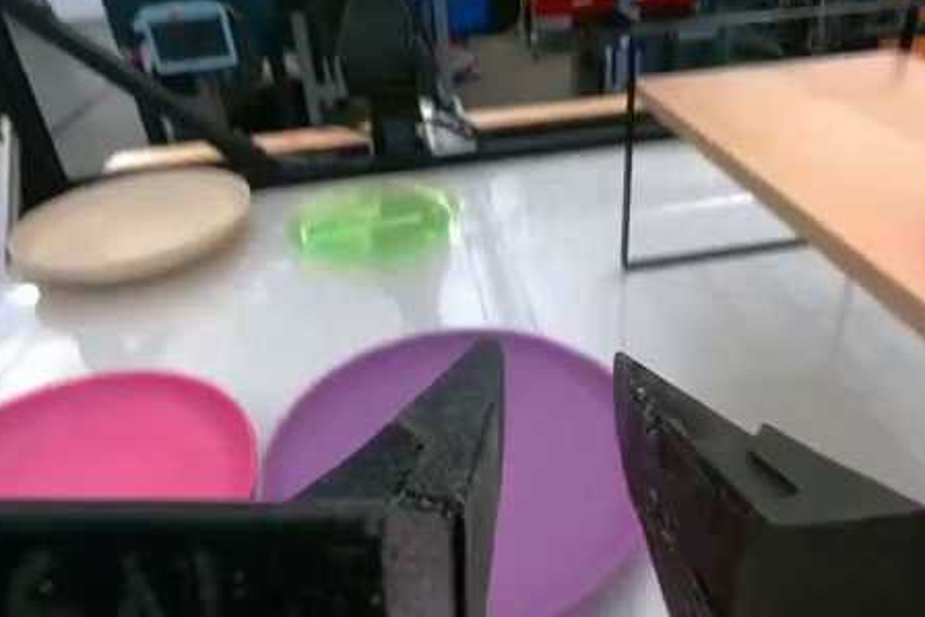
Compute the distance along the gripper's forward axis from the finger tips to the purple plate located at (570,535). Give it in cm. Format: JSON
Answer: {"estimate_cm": 13.5}
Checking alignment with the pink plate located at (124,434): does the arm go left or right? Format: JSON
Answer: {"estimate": "left"}
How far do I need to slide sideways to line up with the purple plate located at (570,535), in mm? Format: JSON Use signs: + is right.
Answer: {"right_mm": 27}
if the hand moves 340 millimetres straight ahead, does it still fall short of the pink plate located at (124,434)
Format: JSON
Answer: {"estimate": false}
